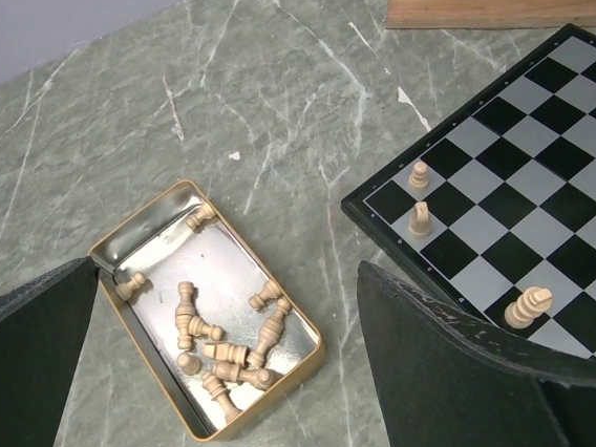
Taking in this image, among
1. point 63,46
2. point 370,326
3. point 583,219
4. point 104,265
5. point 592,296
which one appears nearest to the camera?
point 370,326

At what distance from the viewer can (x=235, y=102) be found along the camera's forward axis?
0.49m

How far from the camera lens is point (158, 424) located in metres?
0.36

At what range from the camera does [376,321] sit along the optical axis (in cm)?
13.1

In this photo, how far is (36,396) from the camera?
0.331 ft

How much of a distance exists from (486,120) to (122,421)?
40.8 cm

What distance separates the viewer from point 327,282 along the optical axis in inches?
15.42

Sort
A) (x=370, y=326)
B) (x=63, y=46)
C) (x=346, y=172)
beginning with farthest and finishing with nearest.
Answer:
(x=63, y=46) → (x=346, y=172) → (x=370, y=326)

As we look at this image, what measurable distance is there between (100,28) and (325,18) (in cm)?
29.4

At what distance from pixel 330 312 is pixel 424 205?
114 mm

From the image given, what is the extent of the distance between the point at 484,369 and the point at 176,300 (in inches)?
13.98

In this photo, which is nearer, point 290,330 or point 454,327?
point 454,327

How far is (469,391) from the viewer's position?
0.261 ft

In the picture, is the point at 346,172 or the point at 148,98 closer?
the point at 346,172

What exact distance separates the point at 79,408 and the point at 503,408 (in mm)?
393

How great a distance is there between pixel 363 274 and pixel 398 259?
23.8cm

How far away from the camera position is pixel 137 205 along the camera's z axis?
17.74 inches

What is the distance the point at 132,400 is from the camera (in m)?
0.37

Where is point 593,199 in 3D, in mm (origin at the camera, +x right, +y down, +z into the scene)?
(227, -18, 378)

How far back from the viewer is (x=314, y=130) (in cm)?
46.1

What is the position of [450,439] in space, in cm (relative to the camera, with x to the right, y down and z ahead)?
(2.7, 3.9, 8.6)

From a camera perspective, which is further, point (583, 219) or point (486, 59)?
point (486, 59)

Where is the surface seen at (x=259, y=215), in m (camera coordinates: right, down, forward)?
(-0.037, -0.007, 0.427)
